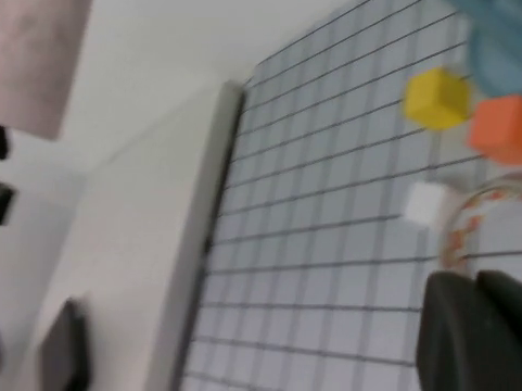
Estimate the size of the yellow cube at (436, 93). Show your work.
Actual span ≈ 5.0 cm
Edge pixels: (436, 68), (436, 129)
Span in the image = 129 − 68 = 61 px
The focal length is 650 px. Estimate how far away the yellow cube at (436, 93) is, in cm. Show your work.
Distance from the camera = focal length × actual span / span in the image = 650 × 5.0 / 61 = 53.3 cm
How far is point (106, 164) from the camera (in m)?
1.444
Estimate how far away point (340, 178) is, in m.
0.660
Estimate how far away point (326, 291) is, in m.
0.597
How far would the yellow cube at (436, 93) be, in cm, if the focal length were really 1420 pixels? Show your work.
Distance from the camera = focal length × actual span / span in the image = 1420 × 5.0 / 61 = 116.4 cm
